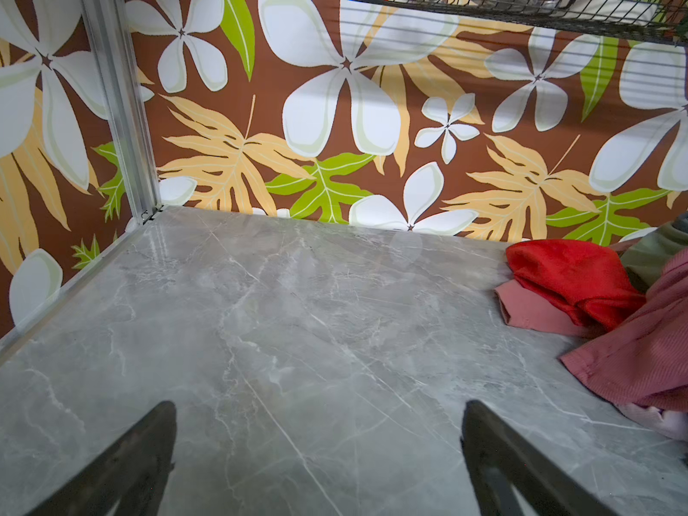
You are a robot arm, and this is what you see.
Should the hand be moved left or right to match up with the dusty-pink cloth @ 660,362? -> right
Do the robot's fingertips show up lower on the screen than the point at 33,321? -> yes
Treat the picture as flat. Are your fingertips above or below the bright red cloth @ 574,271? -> below
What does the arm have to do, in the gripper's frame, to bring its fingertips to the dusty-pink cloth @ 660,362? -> right: 11.2 inches, down: 3.7 inches, forward: 4.4 inches
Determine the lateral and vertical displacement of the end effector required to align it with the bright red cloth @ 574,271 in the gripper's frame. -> right: 12.2 inches, down: 3.3 inches
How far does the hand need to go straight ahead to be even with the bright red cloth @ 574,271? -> approximately 9.3 inches
